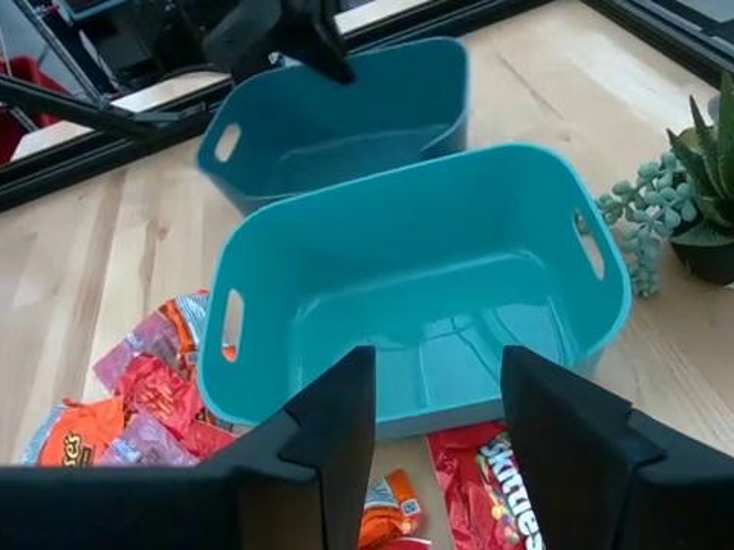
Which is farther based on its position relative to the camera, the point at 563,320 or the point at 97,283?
the point at 97,283

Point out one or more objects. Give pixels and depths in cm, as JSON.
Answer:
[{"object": "light bin", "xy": [415, 306], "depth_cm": 32.5}]

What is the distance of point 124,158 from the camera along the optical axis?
1.909 feet

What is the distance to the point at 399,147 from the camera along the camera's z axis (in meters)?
0.44

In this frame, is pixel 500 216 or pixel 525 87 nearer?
pixel 500 216

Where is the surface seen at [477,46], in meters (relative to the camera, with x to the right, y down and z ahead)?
(0.120, -0.247, 0.528)

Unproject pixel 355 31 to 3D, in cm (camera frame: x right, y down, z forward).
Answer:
(-1.3, -28.9, 58.9)

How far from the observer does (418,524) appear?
231 mm

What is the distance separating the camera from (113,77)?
273.7cm

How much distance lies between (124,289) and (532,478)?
422 millimetres

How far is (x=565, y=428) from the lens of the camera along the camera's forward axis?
0.07 metres

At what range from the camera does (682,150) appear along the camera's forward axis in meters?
0.23

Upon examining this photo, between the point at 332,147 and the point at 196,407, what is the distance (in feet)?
0.89

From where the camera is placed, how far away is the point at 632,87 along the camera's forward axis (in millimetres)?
410

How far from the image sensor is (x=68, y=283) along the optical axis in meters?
0.46

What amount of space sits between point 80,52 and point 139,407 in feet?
9.19

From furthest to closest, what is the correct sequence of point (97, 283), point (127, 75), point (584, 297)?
1. point (127, 75)
2. point (97, 283)
3. point (584, 297)

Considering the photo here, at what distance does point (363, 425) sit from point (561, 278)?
245mm
